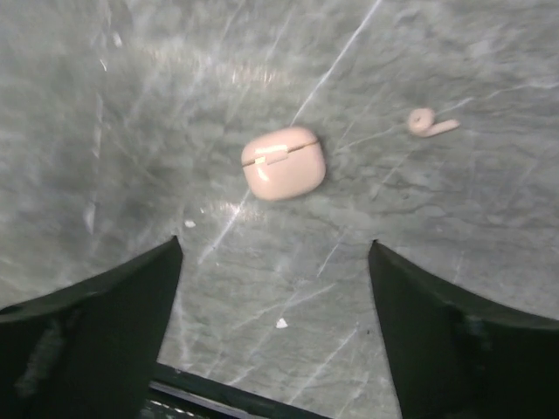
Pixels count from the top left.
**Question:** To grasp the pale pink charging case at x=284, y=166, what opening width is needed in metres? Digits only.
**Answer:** 0.052

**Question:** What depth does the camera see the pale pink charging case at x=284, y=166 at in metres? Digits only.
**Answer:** 0.220

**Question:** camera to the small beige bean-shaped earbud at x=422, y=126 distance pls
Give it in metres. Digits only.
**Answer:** 0.212

